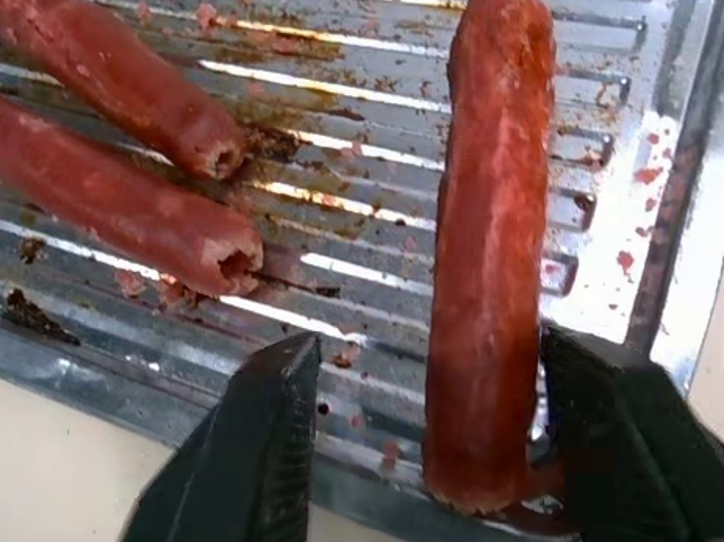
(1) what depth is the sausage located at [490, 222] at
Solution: 0.10 metres.
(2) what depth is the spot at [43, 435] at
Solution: 0.13 metres.
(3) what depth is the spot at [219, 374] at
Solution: 0.12 metres.
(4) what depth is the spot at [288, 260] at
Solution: 0.13 metres.
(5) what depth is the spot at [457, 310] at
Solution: 0.10 metres.
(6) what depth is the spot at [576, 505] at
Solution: 0.09 metres.
